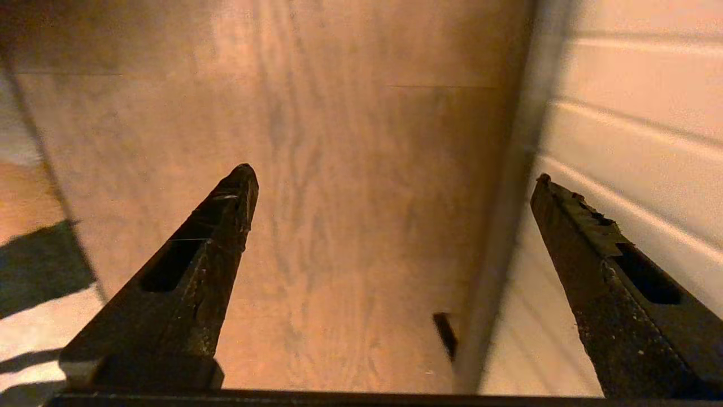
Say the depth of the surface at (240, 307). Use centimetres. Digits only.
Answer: 48.5
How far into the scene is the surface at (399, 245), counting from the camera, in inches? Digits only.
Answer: 18.9
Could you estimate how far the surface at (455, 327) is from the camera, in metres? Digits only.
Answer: 0.539
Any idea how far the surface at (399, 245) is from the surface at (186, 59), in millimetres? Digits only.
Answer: 319
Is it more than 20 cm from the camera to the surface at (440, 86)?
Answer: Yes.
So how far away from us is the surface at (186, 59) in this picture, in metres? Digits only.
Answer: 0.346
